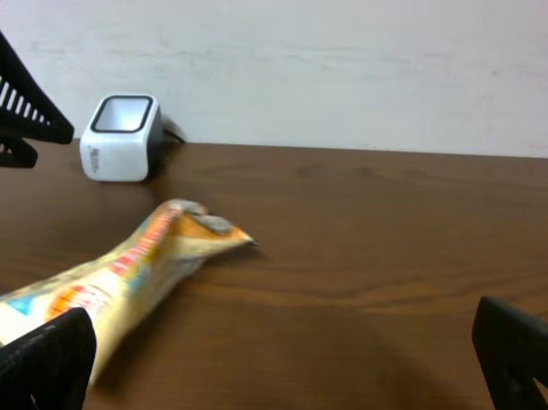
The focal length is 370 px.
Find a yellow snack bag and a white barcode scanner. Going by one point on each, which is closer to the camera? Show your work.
Yellow snack bag: pixel (117, 284), depth ≈ 24.6 cm
White barcode scanner: pixel (123, 134), depth ≈ 47.5 cm
Compare the depths: 24.6 < 47.5
Closer to the camera: yellow snack bag
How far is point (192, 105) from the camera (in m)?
0.588
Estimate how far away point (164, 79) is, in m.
0.570
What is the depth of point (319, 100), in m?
0.571
